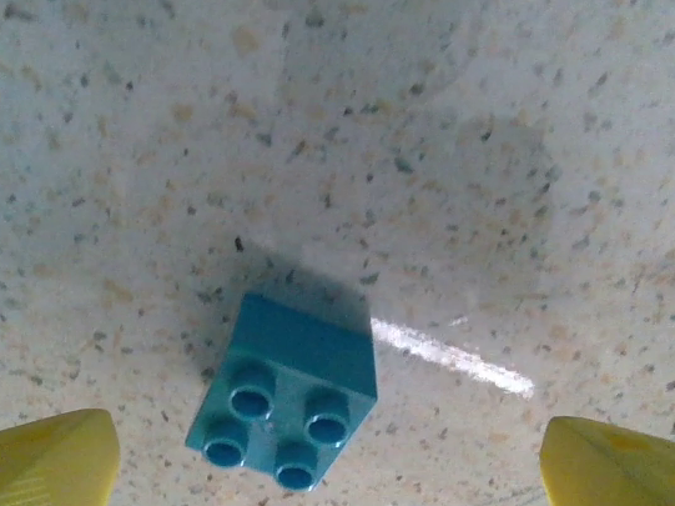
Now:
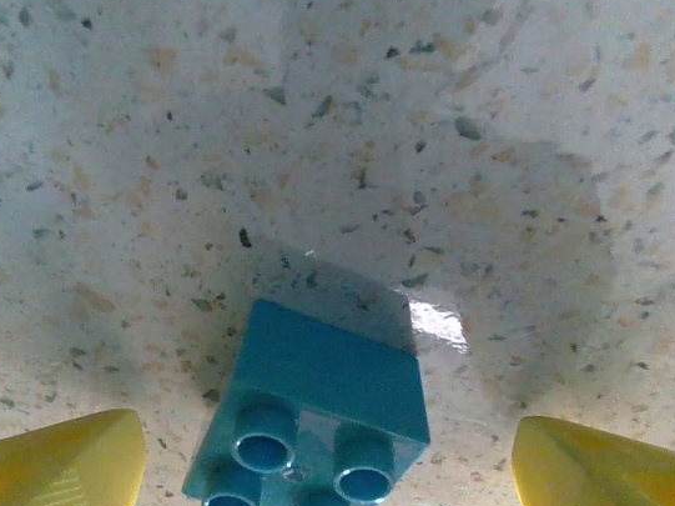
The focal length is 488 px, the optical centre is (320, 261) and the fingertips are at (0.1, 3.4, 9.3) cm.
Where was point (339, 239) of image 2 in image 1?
[311, 245]
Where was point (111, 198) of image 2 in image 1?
[137, 212]
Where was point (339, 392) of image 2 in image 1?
[309, 361]
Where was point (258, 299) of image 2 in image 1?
[248, 292]
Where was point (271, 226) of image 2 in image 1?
[259, 235]
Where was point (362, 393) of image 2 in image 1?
[326, 362]
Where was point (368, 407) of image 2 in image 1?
[331, 371]
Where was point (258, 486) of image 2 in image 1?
[246, 435]
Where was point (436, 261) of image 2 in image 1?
[384, 263]
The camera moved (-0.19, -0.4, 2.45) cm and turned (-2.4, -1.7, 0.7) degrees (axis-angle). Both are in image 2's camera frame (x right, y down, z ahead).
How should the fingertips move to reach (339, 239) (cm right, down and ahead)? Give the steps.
In image 1: (311, 245)
Lens distortion: small
With the camera's turn undone = (311, 245) rotated by (2.4, 1.7, -0.7) degrees = (325, 225)
Disparity in x = 325 - 339 = -14 px
Pixels from centre = 325 - 320 = 5 px
Depth = (focal length * move right - pixels from centre * move ahead) / disparity = (488 * (-0.19) - 5 * 2.45) / (-14) = (-92.72 - 12.25) / (-14) = -104.97 / (-14) = 7.5 cm
Right of the camera = (x - centre x) * depth / focal length = (339 - 320) * 7.5 / 488 = 0.3 cm
Down from the camera = (y - centre y) * depth / focal length = (239 - 261) * 7.5 / 488 = -0.3 cm
Offset = (right, down, depth) - fingertips = (0.3, -0.3, 7.5) - (0.1, 3.4, 9.3) = (0.2, -3.7, -1.8) cm
Would closing now pinch that exact spot? no
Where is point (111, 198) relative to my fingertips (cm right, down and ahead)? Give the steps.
In image 1: (137, 212)
Lens distortion: small
With the camera's turn undone = (137, 212) rotated by (2.4, 1.7, -0.7) degrees = (152, 194)
Disparity in x = 152 - 111 = 41 px
Pixels from centre = 152 - 320 = -168 px
Depth = (focal length * move right - pixels from centre * move ahead) / disparity = (488 * (-0.19) - (-168) * 2.45) / 41 = (-92.72 - (-411.6)) / 41 = 318.88 / 41 = 7.8 cm
Right of the camera = (x - centre x) * depth / focal length = (111 - 320) * 7.8 / 488 = -3.3 cm
Down from the camera = (y - centre y) * depth / focal length = (198 - 261) * 7.8 / 488 = -1.0 cm
Offset = (right, down, depth) - fingertips = (-3.3, -1.0, 7.8) - (0.1, 3.4, 9.3) = (-3.4, -4.4, -1.5) cm
Would closing now pinch that exact spot? no
